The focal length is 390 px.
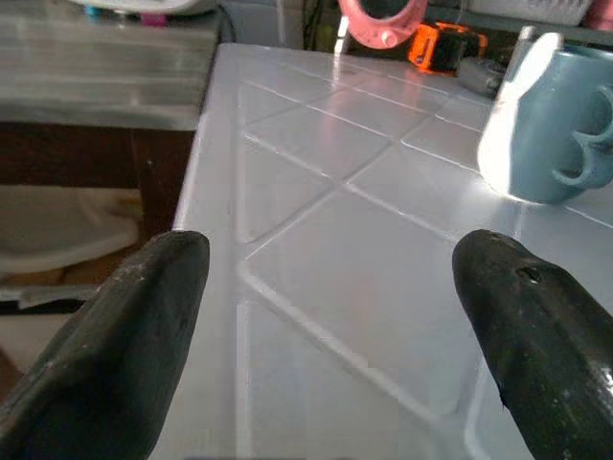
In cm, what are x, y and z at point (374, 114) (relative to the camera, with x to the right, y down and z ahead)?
(6.6, -11.4, 39.2)

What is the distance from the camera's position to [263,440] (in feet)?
0.381

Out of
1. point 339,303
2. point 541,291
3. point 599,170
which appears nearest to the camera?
point 541,291

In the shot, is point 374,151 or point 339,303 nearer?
point 339,303

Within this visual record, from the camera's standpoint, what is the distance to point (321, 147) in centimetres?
30.7

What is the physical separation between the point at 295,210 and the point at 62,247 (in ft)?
2.570

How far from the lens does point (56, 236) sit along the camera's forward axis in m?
0.834

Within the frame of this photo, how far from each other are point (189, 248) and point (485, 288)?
6.5 cm

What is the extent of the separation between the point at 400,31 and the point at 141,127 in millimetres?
440

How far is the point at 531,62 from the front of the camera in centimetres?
23.3

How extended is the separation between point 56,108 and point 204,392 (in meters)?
0.300

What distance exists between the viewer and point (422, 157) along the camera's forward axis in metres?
0.314

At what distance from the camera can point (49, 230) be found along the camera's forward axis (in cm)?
84.3

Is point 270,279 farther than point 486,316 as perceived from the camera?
Yes

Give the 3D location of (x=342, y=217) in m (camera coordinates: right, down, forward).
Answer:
(0.019, -0.006, 0.226)

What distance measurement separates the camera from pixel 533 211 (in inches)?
10.33

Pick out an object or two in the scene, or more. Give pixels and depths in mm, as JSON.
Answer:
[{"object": "mug", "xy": [552, 128], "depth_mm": 230}]

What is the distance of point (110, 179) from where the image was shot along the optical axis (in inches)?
15.46
